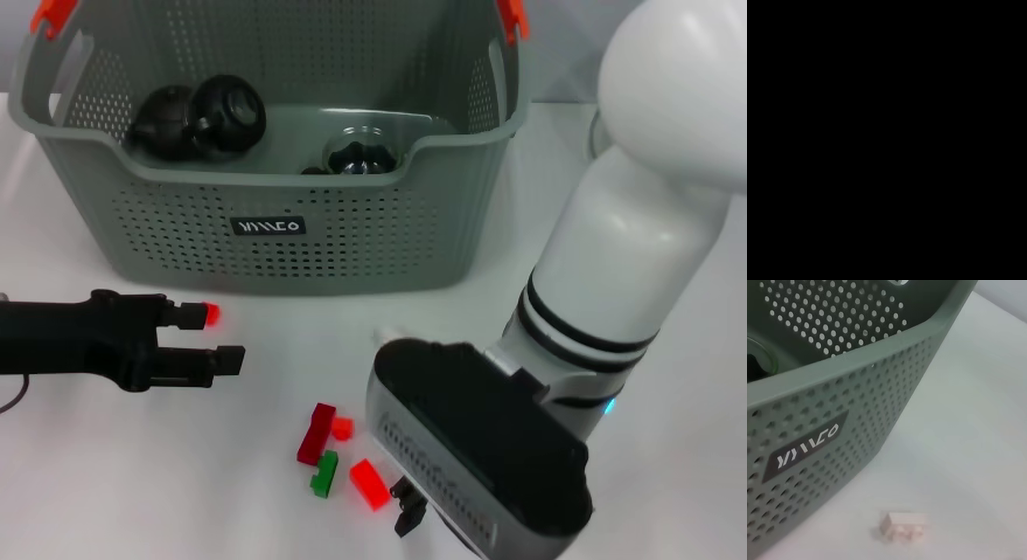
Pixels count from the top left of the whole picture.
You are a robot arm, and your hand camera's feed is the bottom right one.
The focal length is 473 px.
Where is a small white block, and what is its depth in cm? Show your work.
Position in the image: (902, 526)
Edges: (879, 526), (924, 528)
Size in pixels = √((924 - 879)² + (528 - 526)²) = 45 px
Physical size ≈ 3.4 cm
Distance = focal length · physical size / size in pixels = 473 · 3.4 / 45 = 35.7 cm
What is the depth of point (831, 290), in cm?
42.9
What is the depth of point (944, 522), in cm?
37.4
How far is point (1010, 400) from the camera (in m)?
0.592
